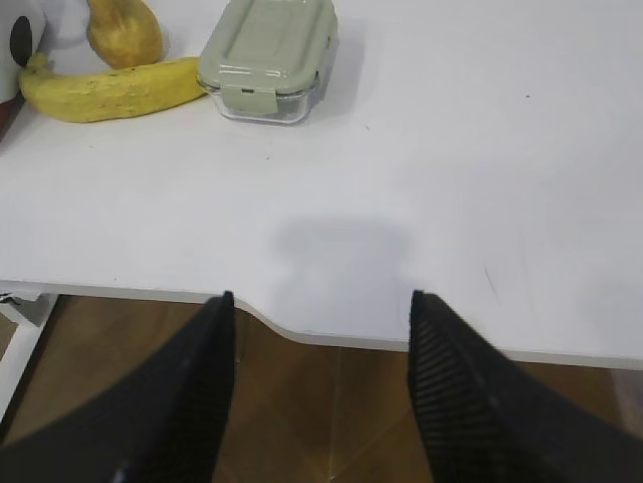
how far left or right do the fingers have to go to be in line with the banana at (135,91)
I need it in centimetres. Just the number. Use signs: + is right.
-15.7
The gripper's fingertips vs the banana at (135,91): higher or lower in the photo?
lower
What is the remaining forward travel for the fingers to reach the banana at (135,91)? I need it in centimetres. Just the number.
35.6
